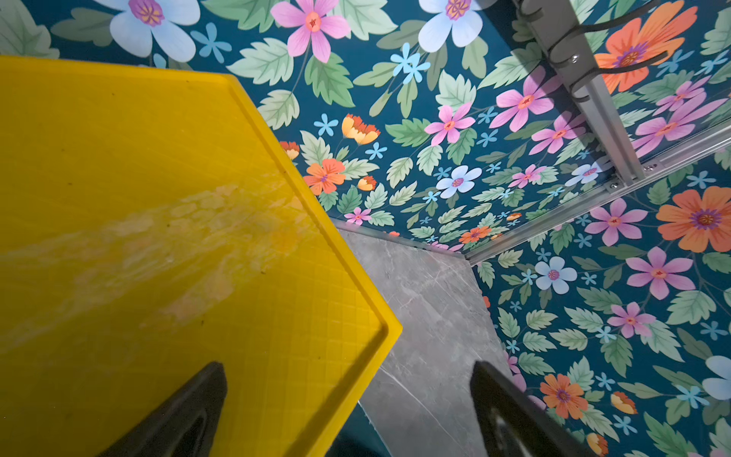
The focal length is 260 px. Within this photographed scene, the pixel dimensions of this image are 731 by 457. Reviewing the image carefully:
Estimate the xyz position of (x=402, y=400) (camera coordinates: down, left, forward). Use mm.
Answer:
(259, -79, 414)

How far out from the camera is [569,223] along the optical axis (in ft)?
2.17

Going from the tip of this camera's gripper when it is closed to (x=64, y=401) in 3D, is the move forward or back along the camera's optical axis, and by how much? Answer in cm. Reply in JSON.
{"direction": "back", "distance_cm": 1.9}

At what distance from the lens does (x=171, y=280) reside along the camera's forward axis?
0.10 m

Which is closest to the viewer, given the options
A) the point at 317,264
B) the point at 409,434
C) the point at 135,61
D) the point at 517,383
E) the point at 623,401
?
the point at 317,264

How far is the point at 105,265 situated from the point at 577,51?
43.2cm

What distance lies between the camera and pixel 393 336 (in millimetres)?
159

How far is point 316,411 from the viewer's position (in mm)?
112

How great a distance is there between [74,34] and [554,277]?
941 mm

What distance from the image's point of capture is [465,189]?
1.753ft

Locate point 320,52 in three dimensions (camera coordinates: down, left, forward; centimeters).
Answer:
(-18.3, 3.6, 28.1)

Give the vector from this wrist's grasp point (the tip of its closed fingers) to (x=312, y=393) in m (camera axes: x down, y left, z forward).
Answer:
(0.018, 0.018, 0.019)

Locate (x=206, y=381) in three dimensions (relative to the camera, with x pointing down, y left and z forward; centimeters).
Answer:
(4.6, 4.7, 8.2)

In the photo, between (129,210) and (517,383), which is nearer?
(129,210)

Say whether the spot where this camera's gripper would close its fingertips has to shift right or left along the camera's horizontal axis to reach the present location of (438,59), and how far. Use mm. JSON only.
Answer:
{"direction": "right", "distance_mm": 102}

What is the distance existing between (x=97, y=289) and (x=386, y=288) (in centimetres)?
46.0

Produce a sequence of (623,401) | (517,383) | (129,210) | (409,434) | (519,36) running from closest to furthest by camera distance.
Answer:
(129,210)
(519,36)
(409,434)
(623,401)
(517,383)

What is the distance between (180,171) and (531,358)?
868 mm

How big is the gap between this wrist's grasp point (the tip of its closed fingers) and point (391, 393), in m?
0.38

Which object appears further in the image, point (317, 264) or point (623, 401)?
point (623, 401)

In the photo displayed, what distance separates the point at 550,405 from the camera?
639mm

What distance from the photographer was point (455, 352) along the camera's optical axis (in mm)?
553

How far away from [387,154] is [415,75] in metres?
0.12

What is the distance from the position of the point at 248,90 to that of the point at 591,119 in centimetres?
47.7

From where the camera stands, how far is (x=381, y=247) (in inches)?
22.37

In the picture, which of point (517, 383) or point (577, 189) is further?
point (517, 383)

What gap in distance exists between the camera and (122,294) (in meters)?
0.09
